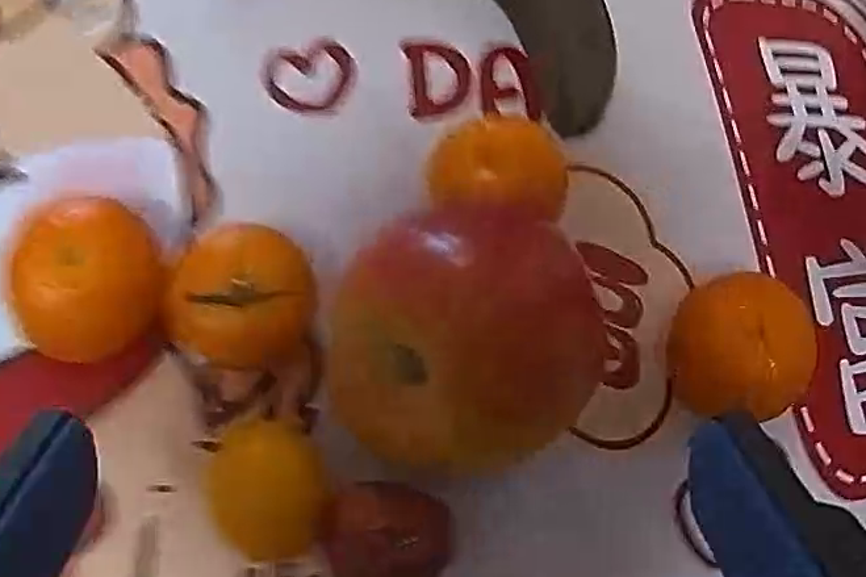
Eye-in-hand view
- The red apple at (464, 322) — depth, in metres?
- The depth is 0.174 m.
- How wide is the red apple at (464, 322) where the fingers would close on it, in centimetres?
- Somewhere near 6.6 cm.
